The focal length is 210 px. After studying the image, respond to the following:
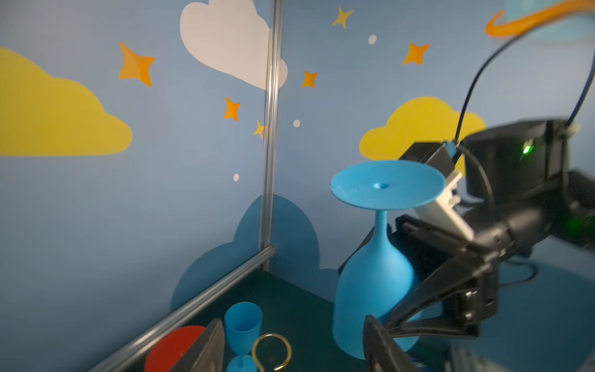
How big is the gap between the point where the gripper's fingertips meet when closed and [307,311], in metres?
0.71

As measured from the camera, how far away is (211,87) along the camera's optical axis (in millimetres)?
539

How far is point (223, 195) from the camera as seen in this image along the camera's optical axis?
2.174 feet

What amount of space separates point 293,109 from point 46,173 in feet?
2.02

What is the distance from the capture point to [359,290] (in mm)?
179

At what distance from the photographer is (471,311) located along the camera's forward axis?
161 millimetres

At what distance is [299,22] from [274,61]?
0.413 feet

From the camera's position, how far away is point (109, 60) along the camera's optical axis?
35.7 cm

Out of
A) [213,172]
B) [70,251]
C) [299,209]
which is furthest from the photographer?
[299,209]

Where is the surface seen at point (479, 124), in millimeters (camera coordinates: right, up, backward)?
(466, 191, -520)

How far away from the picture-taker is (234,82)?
1.957ft

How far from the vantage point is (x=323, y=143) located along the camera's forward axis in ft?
2.33

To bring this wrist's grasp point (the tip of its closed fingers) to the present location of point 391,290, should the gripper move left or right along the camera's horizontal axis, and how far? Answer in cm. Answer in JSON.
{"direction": "right", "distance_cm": 8.0}

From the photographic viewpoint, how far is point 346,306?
192 millimetres

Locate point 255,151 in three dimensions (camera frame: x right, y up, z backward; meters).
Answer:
(-0.136, 0.184, -0.751)

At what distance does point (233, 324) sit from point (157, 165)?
1.251 ft

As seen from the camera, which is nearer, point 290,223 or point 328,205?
point 328,205

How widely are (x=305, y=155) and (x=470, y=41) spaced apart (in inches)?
19.41

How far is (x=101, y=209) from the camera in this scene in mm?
394

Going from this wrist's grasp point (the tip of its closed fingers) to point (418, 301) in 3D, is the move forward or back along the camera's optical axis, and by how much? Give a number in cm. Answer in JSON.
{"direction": "forward", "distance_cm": 6.8}

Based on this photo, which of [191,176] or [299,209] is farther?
[299,209]

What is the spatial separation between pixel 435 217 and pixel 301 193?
1.993 feet

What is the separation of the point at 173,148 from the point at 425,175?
517 mm

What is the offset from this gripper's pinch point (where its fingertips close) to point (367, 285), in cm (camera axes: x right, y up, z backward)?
(6.3, -1.1, -8.1)

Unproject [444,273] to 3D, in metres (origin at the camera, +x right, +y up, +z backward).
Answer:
(0.122, -0.050, -0.168)

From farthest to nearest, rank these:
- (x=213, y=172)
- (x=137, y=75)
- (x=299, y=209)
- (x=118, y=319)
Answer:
(x=299, y=209) > (x=213, y=172) > (x=118, y=319) > (x=137, y=75)
